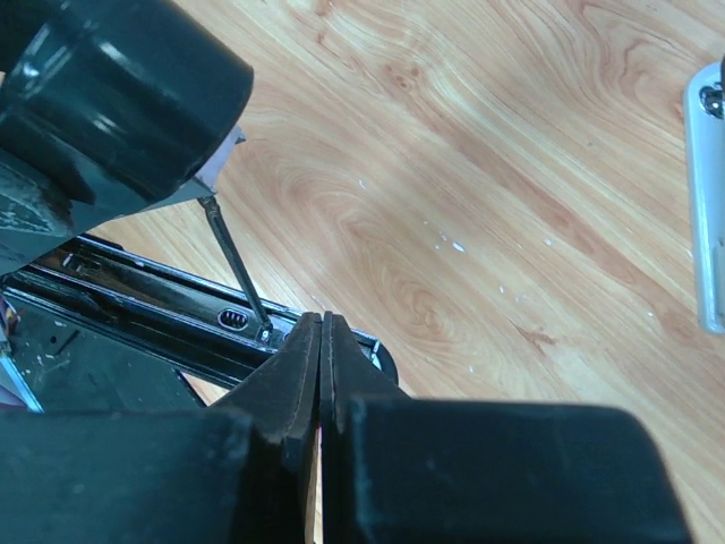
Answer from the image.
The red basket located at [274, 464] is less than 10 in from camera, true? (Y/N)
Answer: I can't tell, because I don't see any red basket.
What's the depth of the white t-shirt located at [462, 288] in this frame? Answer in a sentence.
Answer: No white t-shirt in view, so I can't say.
